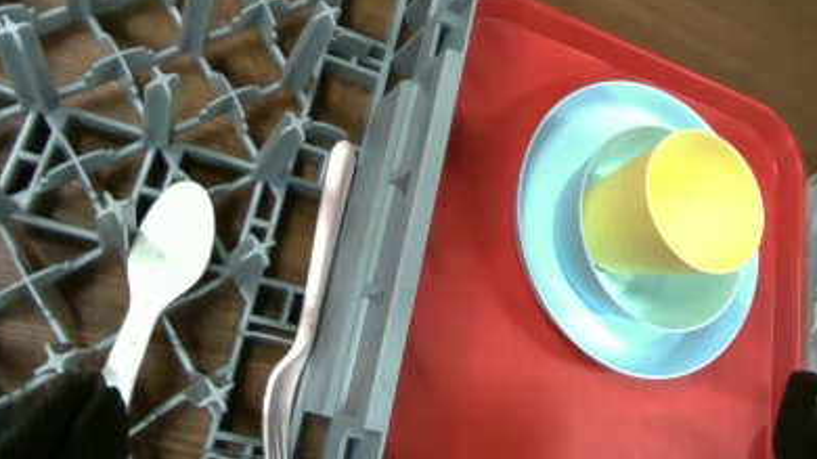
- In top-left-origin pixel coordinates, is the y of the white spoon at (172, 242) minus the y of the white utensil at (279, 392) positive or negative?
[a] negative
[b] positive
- a
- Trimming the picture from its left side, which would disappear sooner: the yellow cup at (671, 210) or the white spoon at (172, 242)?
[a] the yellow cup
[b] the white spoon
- b
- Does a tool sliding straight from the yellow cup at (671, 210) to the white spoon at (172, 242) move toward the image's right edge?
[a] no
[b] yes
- a
